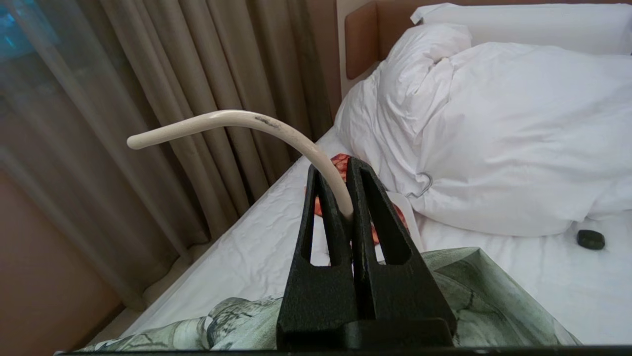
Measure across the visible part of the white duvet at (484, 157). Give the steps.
Real size: about 56.5 cm
Endpoints: (472, 229), (505, 43)
Size in the image = sqrt((505 - 472)^2 + (229 - 43)^2) = 189 px
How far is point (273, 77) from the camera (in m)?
1.854
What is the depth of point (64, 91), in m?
1.233
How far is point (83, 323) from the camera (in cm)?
149.0
